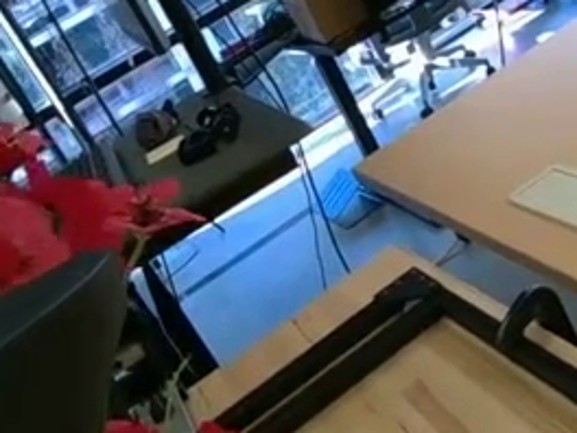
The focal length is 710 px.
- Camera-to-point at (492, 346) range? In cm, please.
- The depth is 68 centimeters.
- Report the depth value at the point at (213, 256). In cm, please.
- The point at (213, 256) sits about 319 centimeters away.
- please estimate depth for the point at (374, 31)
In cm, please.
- 231 centimeters, roughly.
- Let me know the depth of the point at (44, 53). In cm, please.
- It's roughly 312 centimeters from the lens.
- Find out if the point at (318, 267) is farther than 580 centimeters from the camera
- no
